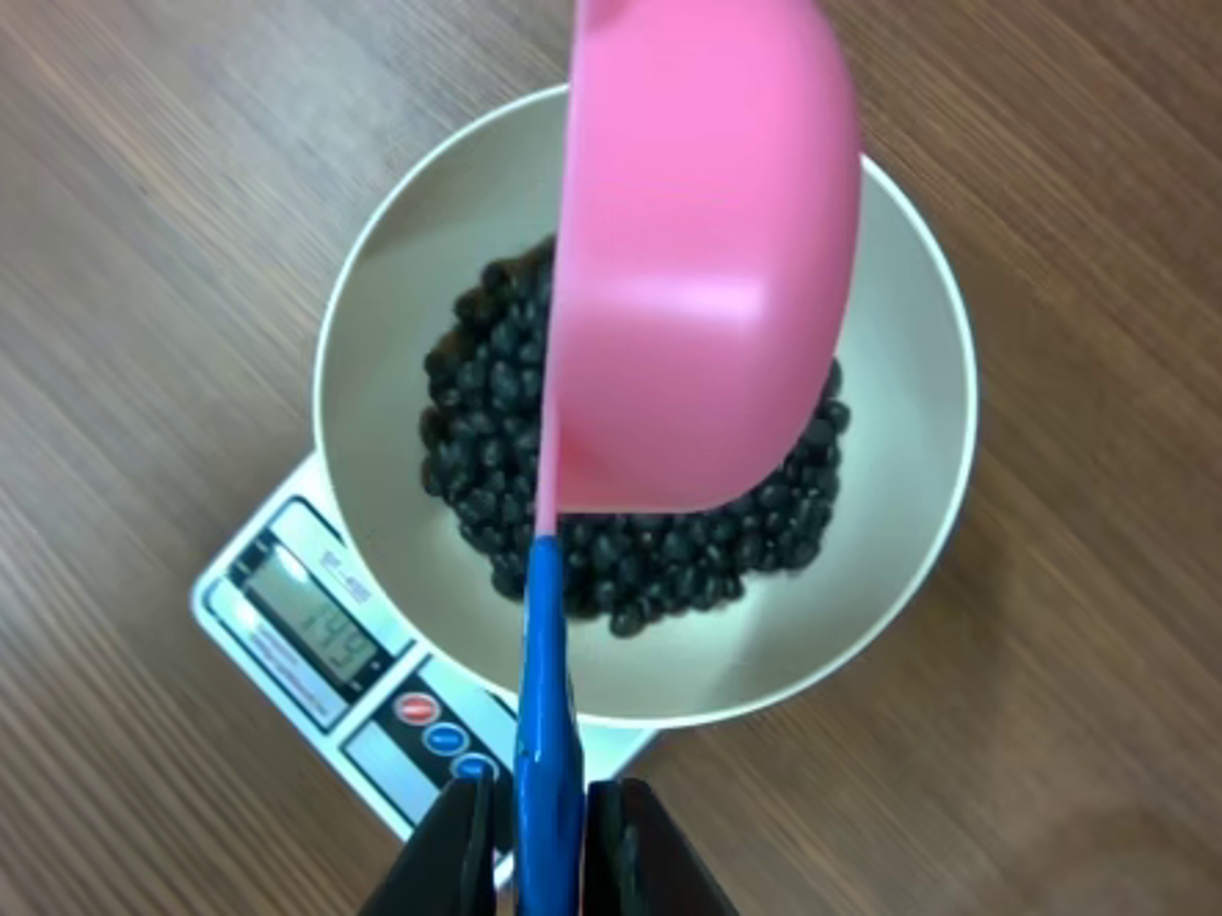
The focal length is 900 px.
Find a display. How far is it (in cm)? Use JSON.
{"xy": [332, 638], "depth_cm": 31.4}
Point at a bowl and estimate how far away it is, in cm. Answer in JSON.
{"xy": [713, 663], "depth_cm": 25.3}
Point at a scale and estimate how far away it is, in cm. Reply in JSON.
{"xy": [406, 727], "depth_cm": 31.0}
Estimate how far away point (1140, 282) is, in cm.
31.7
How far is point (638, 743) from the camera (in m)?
0.301
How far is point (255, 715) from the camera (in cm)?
33.5
